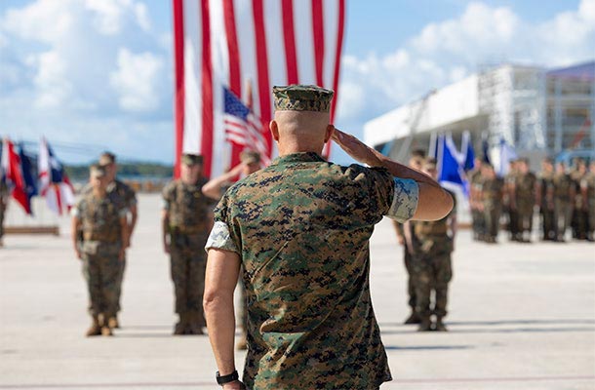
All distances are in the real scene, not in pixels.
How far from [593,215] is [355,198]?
18974 millimetres

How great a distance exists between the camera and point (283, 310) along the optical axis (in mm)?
2871

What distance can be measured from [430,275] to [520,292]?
10.7 feet

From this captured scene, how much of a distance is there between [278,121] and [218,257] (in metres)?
0.47

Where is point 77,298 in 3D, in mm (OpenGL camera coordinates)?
(-2726, -1287, -11508)

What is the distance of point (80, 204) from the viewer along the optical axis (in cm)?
883

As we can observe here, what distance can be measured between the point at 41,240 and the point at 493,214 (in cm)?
1079

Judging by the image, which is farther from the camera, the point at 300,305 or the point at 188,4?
the point at 188,4

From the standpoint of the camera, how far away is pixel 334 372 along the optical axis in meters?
2.87

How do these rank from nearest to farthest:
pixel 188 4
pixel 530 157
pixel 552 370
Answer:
pixel 552 370 → pixel 188 4 → pixel 530 157

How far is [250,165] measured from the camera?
7.75m

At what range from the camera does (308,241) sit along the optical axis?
287 centimetres

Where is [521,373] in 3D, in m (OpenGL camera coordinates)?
(1.62, -1.30, -6.73)

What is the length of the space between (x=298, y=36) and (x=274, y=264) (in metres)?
5.95

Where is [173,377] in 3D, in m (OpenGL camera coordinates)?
(-0.90, -1.32, -6.71)

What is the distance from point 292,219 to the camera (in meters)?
2.86

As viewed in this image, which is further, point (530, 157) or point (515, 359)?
point (530, 157)

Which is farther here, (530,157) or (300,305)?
(530,157)

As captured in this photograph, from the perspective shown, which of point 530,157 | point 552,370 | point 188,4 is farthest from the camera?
point 530,157

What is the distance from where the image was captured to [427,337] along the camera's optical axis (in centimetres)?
848

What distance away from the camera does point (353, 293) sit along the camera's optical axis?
2.94 meters

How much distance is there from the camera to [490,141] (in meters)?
52.8

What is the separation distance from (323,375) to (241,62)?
19.6 feet
